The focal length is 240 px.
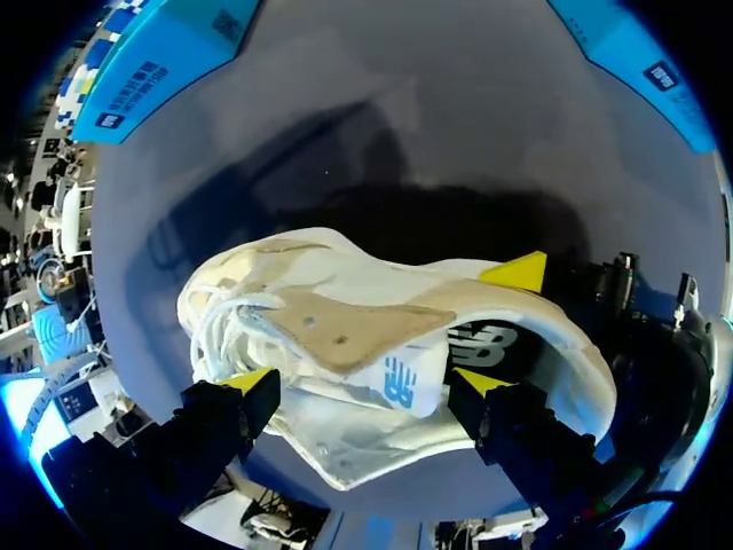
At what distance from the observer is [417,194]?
159 mm

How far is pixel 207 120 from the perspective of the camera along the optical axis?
181mm

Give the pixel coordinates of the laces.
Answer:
(219, 337)

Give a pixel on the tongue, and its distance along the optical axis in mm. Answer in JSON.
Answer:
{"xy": [412, 383], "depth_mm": 89}

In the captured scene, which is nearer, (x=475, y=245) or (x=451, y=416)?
(x=451, y=416)

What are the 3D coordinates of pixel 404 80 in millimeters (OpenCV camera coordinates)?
(32, -159, 142)

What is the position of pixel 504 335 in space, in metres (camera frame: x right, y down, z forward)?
(0.085, 0.033, 0.128)

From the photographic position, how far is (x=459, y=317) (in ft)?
0.26

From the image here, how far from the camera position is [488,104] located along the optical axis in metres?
0.13

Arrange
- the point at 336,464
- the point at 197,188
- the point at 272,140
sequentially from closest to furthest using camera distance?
1. the point at 336,464
2. the point at 272,140
3. the point at 197,188

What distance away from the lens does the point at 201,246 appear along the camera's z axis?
0.21 metres

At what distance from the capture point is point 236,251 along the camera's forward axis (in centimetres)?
14.5

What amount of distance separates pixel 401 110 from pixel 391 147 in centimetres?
3.4

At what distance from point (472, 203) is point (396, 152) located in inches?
2.55

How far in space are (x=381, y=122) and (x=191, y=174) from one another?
20.7 cm

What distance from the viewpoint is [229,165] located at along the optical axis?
0.607ft

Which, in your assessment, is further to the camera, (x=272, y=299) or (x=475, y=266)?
(x=475, y=266)

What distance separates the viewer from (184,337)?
0.24 meters

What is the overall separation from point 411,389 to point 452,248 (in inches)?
4.19
